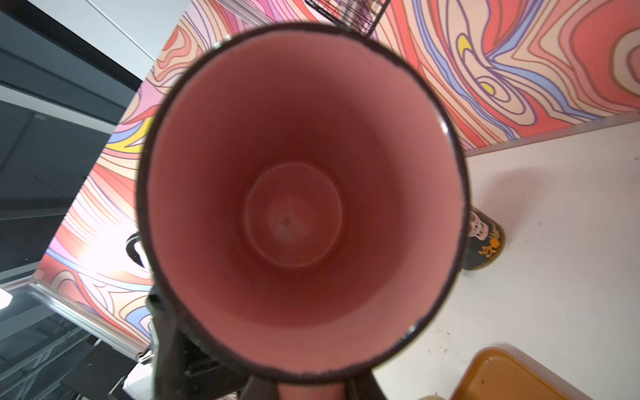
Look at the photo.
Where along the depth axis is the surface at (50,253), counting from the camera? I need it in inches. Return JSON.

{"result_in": 27.5}

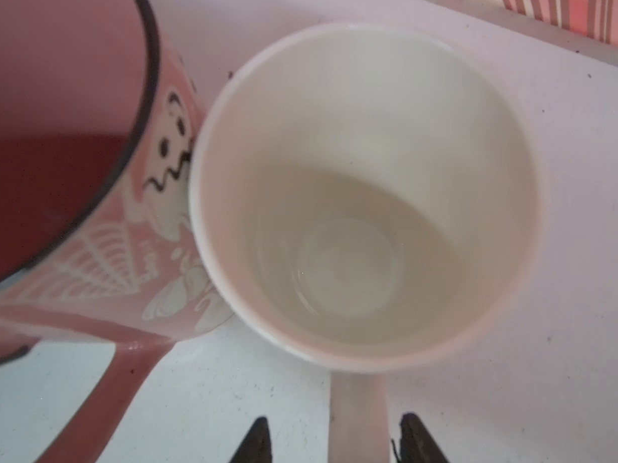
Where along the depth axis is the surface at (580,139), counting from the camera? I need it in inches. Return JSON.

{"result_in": 7.3}

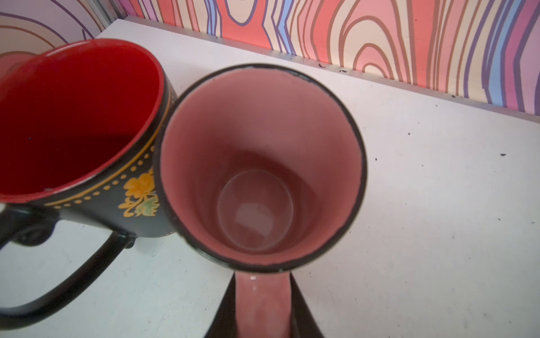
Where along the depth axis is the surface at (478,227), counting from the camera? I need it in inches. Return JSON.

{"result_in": 6.9}

